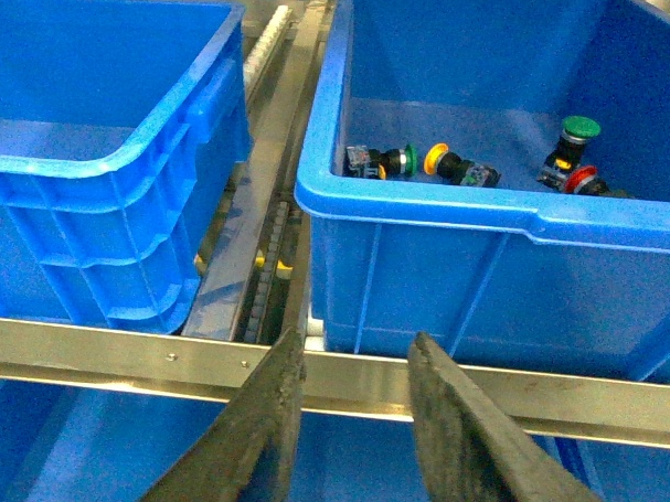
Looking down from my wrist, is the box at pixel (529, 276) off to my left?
nope
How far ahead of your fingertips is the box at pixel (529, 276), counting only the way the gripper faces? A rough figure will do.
13cm
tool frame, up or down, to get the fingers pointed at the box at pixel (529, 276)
down
